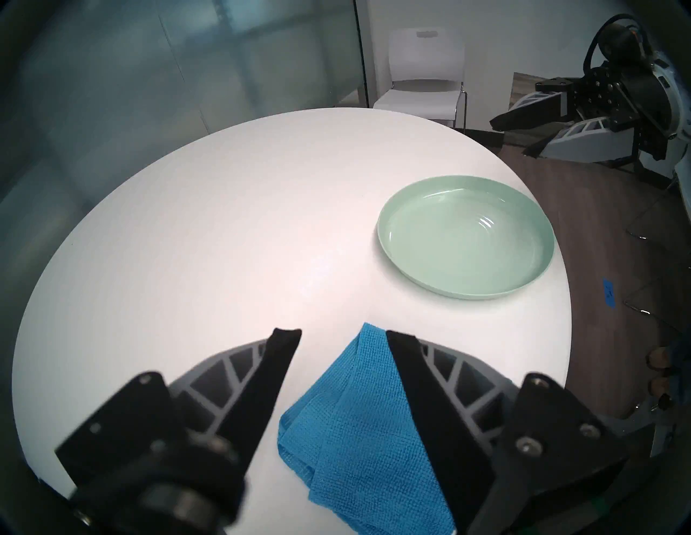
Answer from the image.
Need depth of pixel column 572, row 238 from the camera. 116.4 cm
From pixel column 487, row 58, how far is pixel column 293, row 429? 208.4 cm
I want to know how far pixel column 437, row 454 is from the camera. 7.0 cm
what depth is pixel column 557, row 51 at 124.8 cm
Which one is more distant from the lens: pixel column 293, row 429 or pixel column 487, row 58? pixel column 487, row 58
Is pixel column 418, row 442 or is pixel column 133, row 128 the farther one from the camera? pixel column 133, row 128
